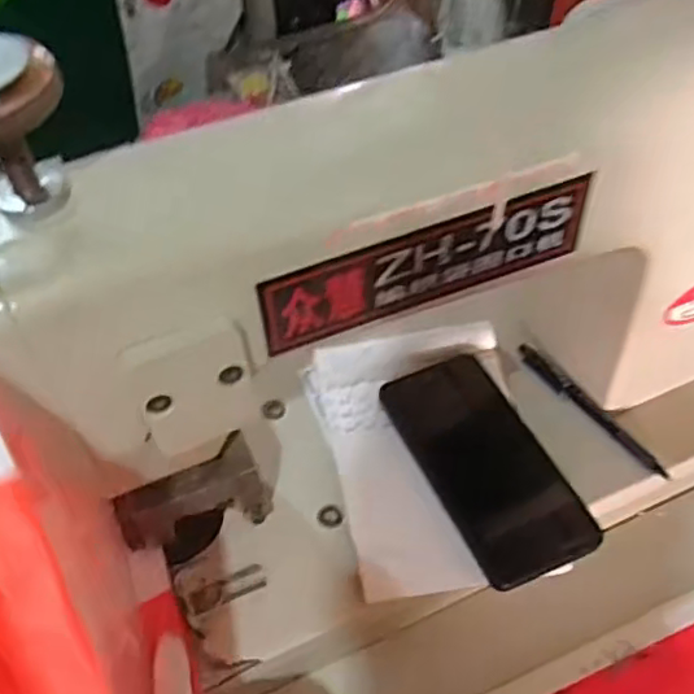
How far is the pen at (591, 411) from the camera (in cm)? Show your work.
Opposite edges: (519, 345), (666, 477)
Actual size across the line of sight ~ 13.9 cm
Apparent size = sqrt((666 - 519)**2 + (477 - 345)**2) = 198 px
Focal length ~ 760 px
Distance = focal length * actual size / apparent size = 760 * 13.9 / 198 = 53.4 cm
